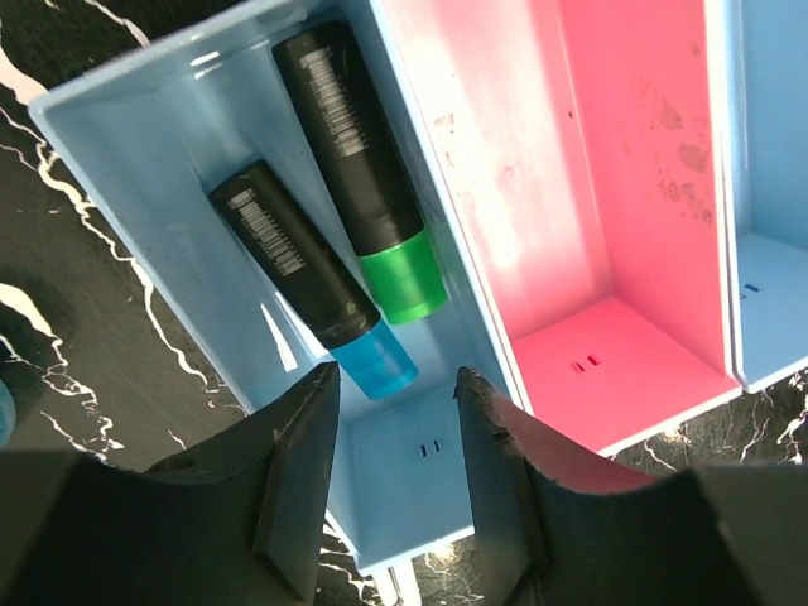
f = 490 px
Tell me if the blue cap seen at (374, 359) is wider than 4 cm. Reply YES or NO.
NO
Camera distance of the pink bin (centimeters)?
about 18.7 cm
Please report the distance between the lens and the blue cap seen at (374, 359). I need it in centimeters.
about 19.4 cm
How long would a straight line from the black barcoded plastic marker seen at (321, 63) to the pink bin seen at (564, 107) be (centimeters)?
about 9.6 cm
